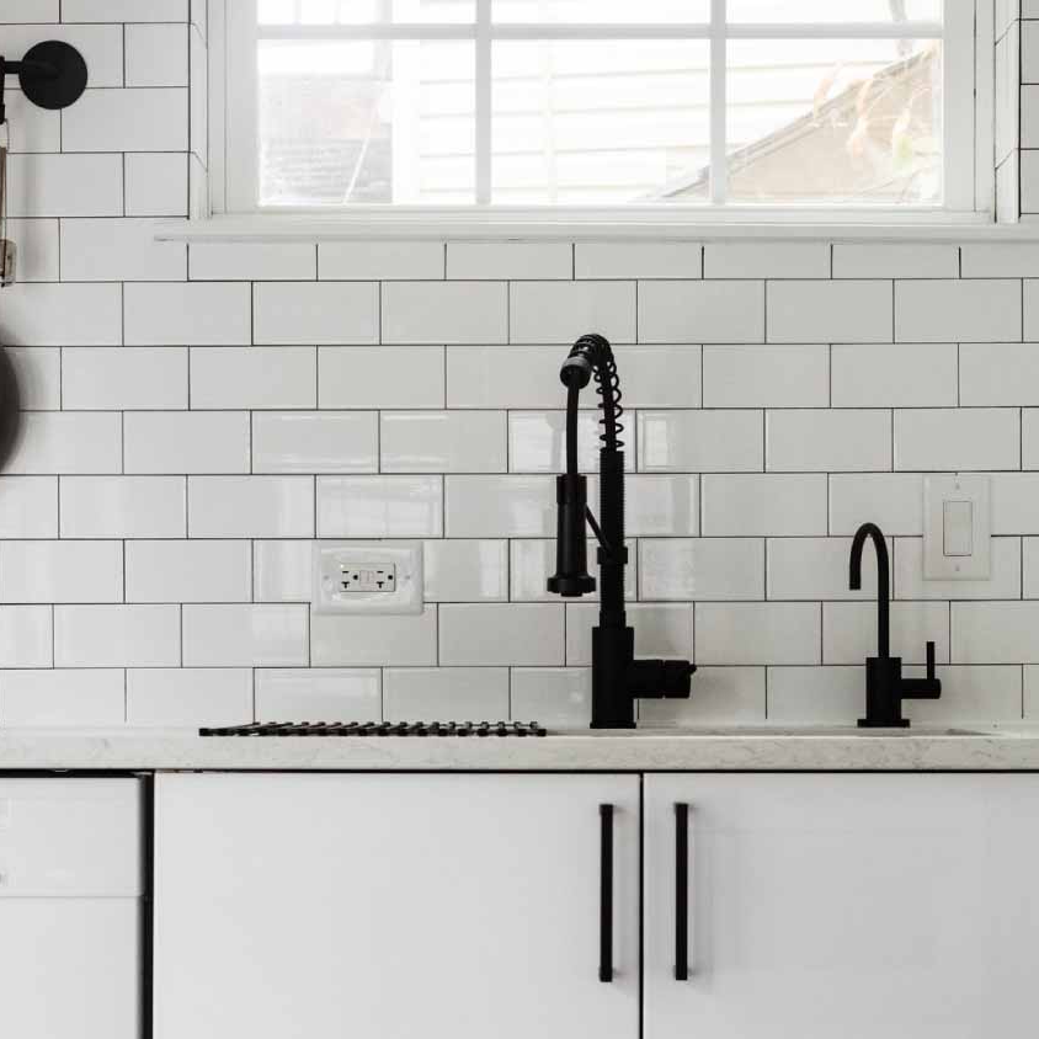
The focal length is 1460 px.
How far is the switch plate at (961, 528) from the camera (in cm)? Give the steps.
Edge pixels: (957, 475), (956, 580)
Physical size ~ 15.7 cm
Apparent size = sqrt((957 - 956)**2 + (580 - 475)**2) = 105 px
Distance = focal length * physical size / apparent size = 1460 * 15.7 / 105 = 218.3 cm
